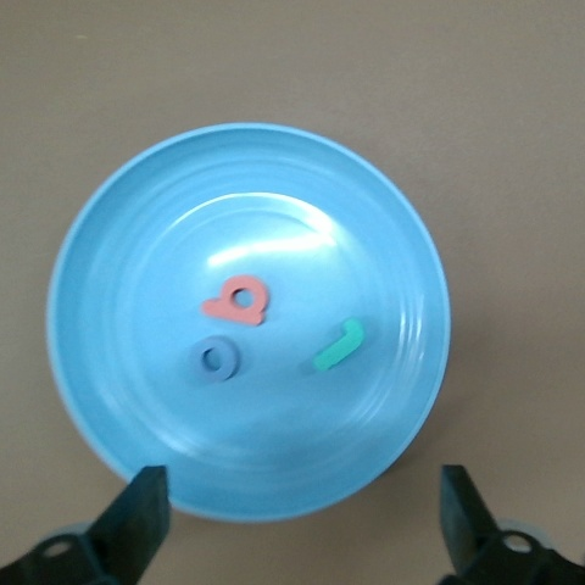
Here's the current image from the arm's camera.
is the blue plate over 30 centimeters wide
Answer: No
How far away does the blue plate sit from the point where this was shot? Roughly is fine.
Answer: 24 centimeters
